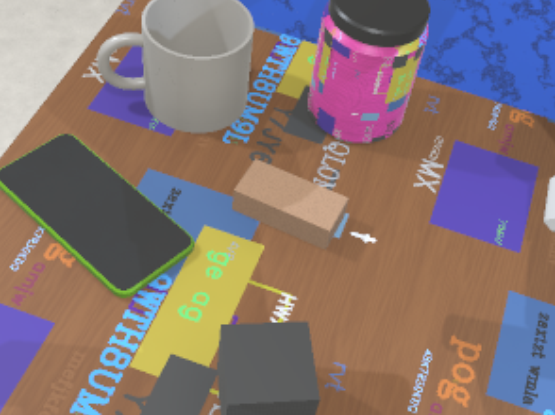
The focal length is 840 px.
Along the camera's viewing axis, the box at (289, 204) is 636 millimeters out.
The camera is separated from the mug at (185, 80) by 665 millimeters.
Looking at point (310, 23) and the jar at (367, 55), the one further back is point (310, 23).
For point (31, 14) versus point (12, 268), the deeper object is point (31, 14).
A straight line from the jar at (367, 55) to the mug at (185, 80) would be 142 millimeters long.
